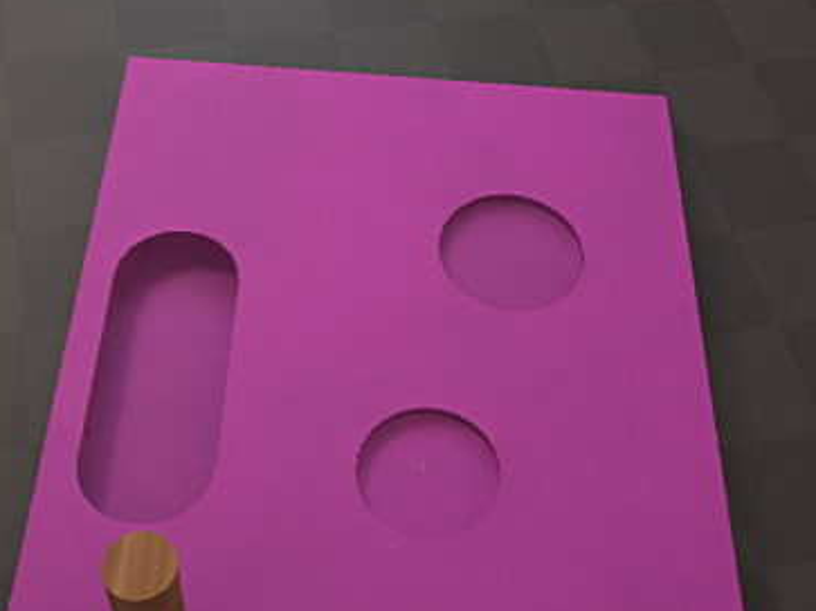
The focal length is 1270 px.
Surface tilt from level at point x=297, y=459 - 0 degrees
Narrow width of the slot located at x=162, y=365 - 3.3 cm
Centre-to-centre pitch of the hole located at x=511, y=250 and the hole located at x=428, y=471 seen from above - 7.4 cm
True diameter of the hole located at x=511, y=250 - 4.2 cm
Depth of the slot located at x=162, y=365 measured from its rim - 0.9 cm
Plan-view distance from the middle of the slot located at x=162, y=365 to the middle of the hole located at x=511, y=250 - 10.1 cm
